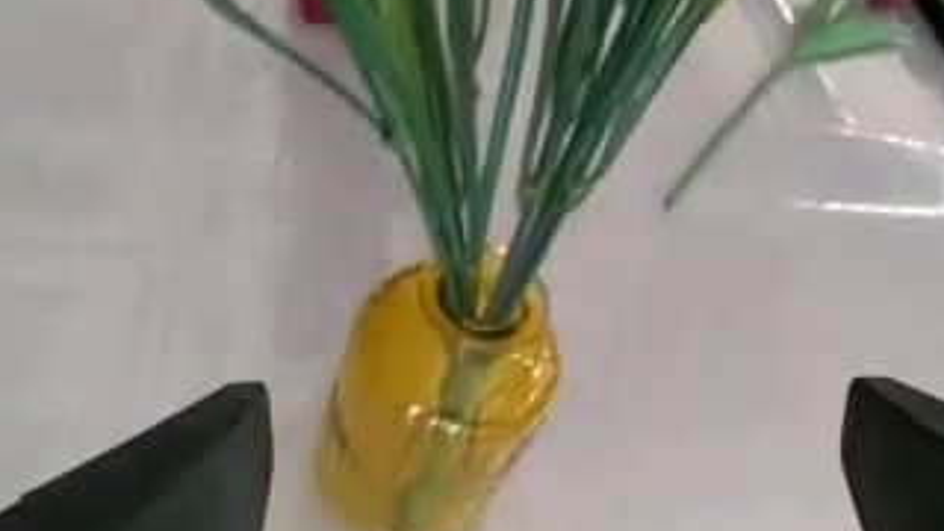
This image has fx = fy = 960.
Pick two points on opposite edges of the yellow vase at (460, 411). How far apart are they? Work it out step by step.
Real size ≈ 6.2 cm
Edge pixels: (332, 386), (537, 427)
Size in the image = √((537 − 332)² + (427 − 386)²) = 209 px
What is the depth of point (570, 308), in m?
0.393
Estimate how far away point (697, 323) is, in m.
0.408
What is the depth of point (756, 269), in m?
0.438
